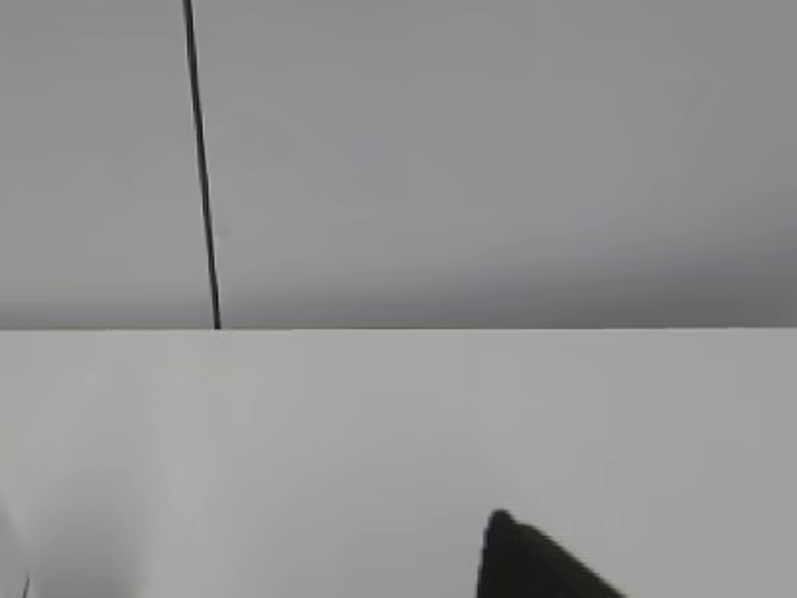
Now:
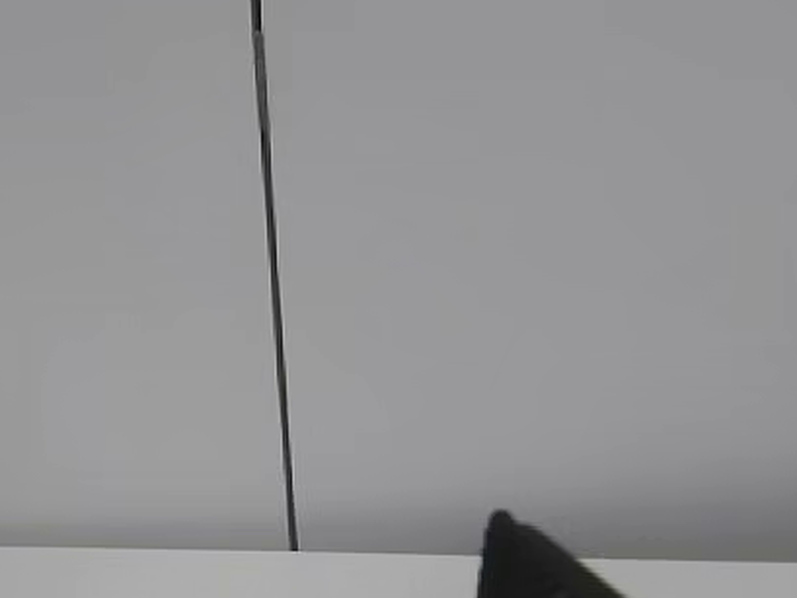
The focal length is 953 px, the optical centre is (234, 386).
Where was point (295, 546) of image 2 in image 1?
[218, 323]
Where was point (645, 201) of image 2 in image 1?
[544, 0]
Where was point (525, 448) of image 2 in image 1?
[426, 233]
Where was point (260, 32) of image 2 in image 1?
out of view
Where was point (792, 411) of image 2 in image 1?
[661, 196]
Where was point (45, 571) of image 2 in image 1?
out of view
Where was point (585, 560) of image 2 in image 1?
[473, 330]
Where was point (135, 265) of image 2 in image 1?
[58, 62]
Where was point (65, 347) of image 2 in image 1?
out of view
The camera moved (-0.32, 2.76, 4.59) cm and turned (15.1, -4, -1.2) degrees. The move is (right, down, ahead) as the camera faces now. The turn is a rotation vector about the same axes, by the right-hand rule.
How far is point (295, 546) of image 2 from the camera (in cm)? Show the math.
Same point in image 1: (218, 323)
Lens distortion: small
Corrected for the turn = (218, 323) rotated by (-15.1, 4, 1.2) degrees = (284, 577)
Shift in y = 577 - 546 = 31 px
Pixels from centre = 577 - 386 = 191 px
Depth = (focal length * move down - pixels from centre * move ahead) / shift = (953 * 2.76 - 191 * 4.59) / 31 = (2630.28 - 876.69) / 31 = 1753.59 / 31 = 56.6 cm
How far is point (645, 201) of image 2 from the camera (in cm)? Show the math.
Same point in image 1: (544, 0)
Lens distortion: small
Corrected for the turn = (544, 0) rotated by (-15.1, 4, 1.2) degrees = (601, 271)
Shift in y = 271 - 201 = 70 px
Pixels from centre = 271 - 386 = -115 px
Depth = (focal length * move down - pixels from centre * move ahead) / shift = (953 * 2.76 - (-115) * 4.59) / 70 = (2630.28 - (-527.85)) / 70 = 3158.13 / 70 = 45.1 cm
